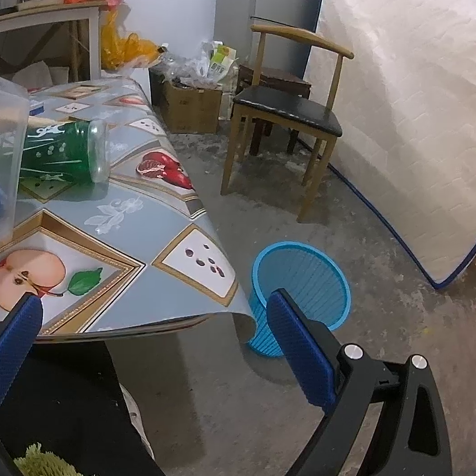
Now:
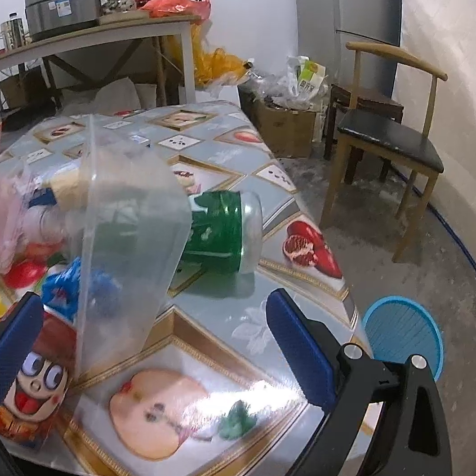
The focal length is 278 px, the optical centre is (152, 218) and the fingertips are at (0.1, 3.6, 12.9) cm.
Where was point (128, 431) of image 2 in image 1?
[0, 292]
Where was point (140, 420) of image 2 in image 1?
[10, 284]
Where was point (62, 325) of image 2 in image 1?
out of view
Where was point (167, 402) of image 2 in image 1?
[31, 270]
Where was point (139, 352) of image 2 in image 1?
[14, 238]
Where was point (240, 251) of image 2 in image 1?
[88, 161]
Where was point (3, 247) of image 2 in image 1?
out of view
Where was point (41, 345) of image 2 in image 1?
out of view
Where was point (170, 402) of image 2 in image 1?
[33, 270]
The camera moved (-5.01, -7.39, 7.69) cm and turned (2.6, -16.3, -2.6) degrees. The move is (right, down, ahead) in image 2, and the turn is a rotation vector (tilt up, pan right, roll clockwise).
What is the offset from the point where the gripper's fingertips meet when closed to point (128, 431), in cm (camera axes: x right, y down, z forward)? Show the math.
In image 1: (0, 292)
Lens distortion: too large to triangulate
Estimated depth ≈ 14.2 cm
Right of the camera ≈ -1.6 cm
Down from the camera ≈ 14.0 cm
Offset = (right, down, depth) - fingertips = (-1.6, 14.0, 14.2) - (0.1, 3.6, 12.9) = (-1.7, 10.4, 1.3) cm
Would the fingertips close on that exact spot? no
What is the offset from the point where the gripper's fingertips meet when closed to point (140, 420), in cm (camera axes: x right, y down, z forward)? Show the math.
In image 1: (10, 284)
Lens distortion: too large to triangulate
Estimated depth ≈ 14.8 cm
Right of the camera ≈ -0.8 cm
Down from the camera ≈ 13.4 cm
Offset = (right, down, depth) - fingertips = (-0.8, 13.4, 14.8) - (0.1, 3.6, 12.9) = (-0.9, 9.8, 1.9) cm
Would the fingertips close on that exact spot? no
